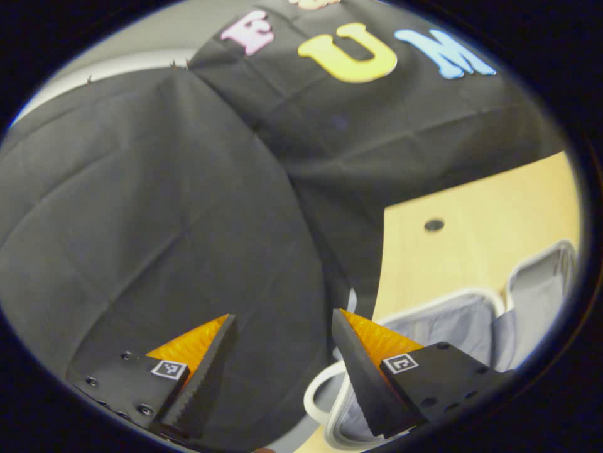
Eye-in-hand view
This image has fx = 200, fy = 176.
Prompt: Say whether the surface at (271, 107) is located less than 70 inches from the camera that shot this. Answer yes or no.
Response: Yes

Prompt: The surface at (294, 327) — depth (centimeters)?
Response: 83.8 centimeters

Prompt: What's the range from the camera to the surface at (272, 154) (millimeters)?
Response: 1071 millimeters

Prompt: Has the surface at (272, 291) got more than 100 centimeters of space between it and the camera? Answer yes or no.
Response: No

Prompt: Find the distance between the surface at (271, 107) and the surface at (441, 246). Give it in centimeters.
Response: 98.1 centimeters

